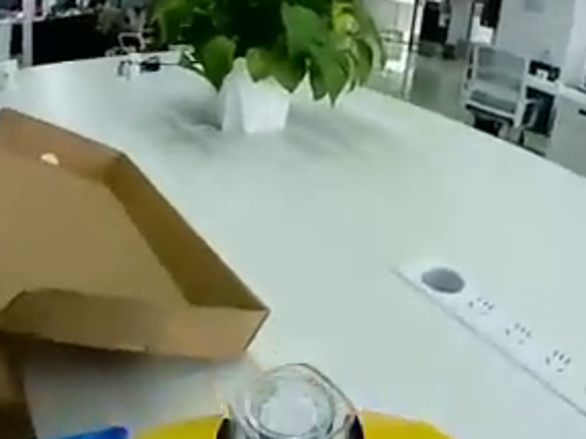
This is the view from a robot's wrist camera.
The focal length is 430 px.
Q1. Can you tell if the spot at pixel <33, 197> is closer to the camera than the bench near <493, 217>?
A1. yes

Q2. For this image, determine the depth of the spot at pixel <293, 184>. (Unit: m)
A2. Roughly 0.526 m from the viewpoint.

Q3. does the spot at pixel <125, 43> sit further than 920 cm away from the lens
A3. no

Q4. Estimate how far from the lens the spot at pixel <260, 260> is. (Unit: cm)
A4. Maybe 37.5 cm.

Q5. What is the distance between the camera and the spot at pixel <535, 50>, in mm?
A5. Estimated at 4229 mm.

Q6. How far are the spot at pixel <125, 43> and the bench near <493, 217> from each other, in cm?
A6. approx 556.8 cm

